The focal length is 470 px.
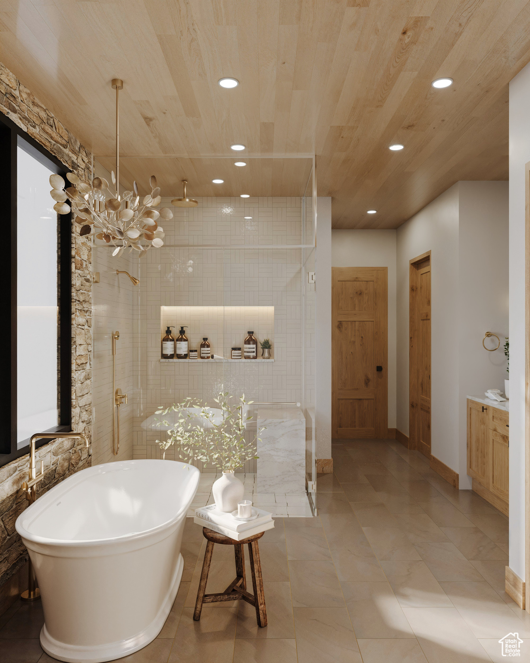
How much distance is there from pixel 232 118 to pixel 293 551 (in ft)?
9.12

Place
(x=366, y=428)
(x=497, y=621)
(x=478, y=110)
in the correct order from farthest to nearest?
(x=366, y=428) → (x=478, y=110) → (x=497, y=621)

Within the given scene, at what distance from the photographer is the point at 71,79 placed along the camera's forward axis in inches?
98.8

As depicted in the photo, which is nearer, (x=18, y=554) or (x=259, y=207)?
(x=18, y=554)

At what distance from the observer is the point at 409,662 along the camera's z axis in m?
2.01

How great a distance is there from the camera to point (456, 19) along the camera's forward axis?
1.99 meters

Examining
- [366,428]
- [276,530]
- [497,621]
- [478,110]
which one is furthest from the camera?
[366,428]

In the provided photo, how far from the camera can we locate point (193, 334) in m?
3.66

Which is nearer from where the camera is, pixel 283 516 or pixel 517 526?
pixel 517 526

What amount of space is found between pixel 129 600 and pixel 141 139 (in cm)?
282

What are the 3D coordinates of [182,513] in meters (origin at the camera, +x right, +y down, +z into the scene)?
(-0.40, 0.87, 2.26)

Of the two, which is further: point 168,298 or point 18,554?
point 168,298

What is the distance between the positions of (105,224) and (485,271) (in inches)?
133

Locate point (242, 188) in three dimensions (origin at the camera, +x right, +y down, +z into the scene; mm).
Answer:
(-182, -1139, 3756)

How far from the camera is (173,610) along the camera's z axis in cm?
238

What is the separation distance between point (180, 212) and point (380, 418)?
4.02m

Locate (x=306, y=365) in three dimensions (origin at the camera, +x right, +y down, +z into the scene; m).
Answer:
(0.34, 0.28, 3.84)

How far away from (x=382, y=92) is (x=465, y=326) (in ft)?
7.72

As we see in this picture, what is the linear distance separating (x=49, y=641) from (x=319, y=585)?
4.49 feet

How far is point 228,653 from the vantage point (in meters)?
2.05

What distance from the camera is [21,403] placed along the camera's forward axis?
107 inches

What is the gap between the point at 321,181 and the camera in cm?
423

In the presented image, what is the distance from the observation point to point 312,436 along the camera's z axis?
3828mm
